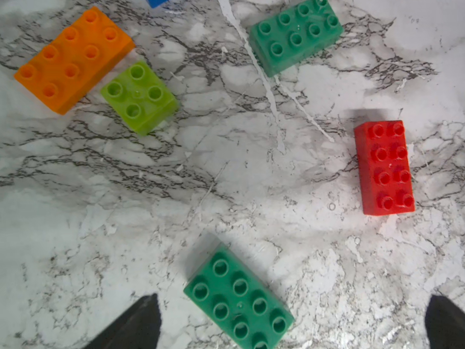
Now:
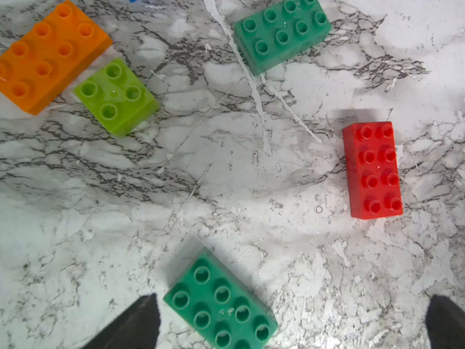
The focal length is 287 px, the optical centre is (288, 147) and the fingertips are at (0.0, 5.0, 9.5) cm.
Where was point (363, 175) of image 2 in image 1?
[375, 172]
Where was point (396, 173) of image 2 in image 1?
[407, 170]
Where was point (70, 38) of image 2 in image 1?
[96, 42]
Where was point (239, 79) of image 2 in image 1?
[254, 81]
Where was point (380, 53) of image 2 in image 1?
[389, 55]
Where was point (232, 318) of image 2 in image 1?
[249, 310]
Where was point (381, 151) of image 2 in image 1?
[392, 149]
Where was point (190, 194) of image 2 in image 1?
[208, 191]
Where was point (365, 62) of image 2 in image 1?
[376, 64]
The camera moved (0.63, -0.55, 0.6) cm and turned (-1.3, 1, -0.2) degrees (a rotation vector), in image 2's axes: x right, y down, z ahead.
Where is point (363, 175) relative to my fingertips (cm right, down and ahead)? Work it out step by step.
Match in image 1: (375, 172)
Lens distortion: small
With the camera's turn undone = (375, 172) rotated by (1.3, -1, 0.2) degrees = (369, 166)
Shift in y = 166 - 175 = -9 px, too small to triangulate
Depth by eye: about 19.5 cm
Right of the camera = (x - centre x) * depth / focal length = (363 - 288) * 19.5 / 287 = 5.1 cm
Down from the camera = (y - centre y) * depth / focal length = (175 - 147) * 19.5 / 287 = 1.9 cm
Offset = (right, down, depth) - fingertips = (5.1, 1.9, 19.5) - (0.0, 5.0, 9.5) = (5.1, -3.1, 10.0) cm
If I closed now, would that point be between the fingertips? no
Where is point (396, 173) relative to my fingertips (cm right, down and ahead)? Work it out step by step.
Match in image 1: (407, 170)
Lens distortion: small
With the camera's turn undone = (407, 170) rotated by (1.3, -1, 0.2) degrees = (401, 164)
Shift in y = 164 - 173 = -9 px, too small to triangulate
Depth by eye: about 20.1 cm
Right of the camera = (x - centre x) * depth / focal length = (396 - 288) * 20.1 / 287 = 7.6 cm
Down from the camera = (y - centre y) * depth / focal length = (173 - 147) * 20.1 / 287 = 1.8 cm
Offset = (right, down, depth) - fingertips = (7.6, 1.8, 20.1) - (0.0, 5.0, 9.5) = (7.6, -3.2, 10.6) cm
If I closed now, would that point be between the fingertips? no
